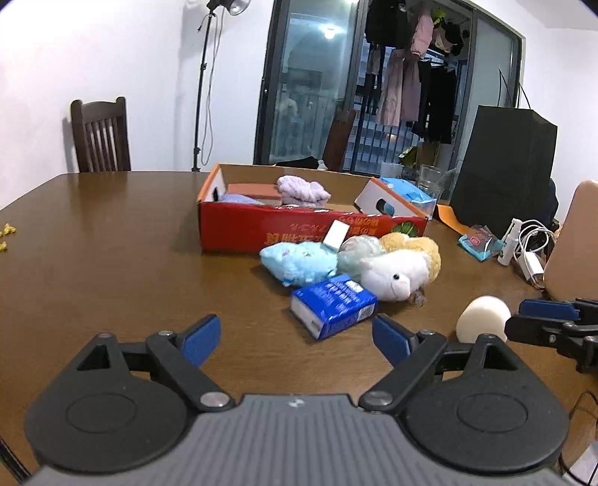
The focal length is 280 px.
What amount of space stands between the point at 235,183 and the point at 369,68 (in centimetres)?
312.1

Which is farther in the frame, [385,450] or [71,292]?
[71,292]

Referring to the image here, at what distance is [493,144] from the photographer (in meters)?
0.525

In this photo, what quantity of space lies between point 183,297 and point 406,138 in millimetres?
3996

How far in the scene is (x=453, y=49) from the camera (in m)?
2.222

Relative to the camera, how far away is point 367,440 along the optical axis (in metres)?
0.046

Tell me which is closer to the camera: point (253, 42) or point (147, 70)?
point (147, 70)

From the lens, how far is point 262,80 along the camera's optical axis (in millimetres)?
1686

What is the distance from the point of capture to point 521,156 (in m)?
0.427

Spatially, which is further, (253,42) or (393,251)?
(253,42)

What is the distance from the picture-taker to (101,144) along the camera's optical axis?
800 millimetres

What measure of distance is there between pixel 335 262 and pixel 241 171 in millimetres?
312

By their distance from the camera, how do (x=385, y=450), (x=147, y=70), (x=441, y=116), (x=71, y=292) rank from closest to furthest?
(x=385, y=450)
(x=71, y=292)
(x=147, y=70)
(x=441, y=116)

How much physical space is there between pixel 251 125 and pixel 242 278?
1767mm

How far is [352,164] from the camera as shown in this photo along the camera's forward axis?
3741 mm

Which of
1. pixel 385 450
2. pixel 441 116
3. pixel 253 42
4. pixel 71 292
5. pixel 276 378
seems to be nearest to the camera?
pixel 385 450

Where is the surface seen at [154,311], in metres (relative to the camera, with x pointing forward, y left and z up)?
(0.253, 0.145, -0.062)

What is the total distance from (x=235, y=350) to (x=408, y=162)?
4085 mm

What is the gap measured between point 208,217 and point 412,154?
4.001 m

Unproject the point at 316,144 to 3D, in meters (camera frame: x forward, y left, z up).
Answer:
(2.121, -0.148, 0.844)

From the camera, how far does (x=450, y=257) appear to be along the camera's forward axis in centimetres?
45.0

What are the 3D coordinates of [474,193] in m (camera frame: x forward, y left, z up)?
(0.604, -0.452, 0.145)

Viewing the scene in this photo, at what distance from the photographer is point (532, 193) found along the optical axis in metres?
0.443
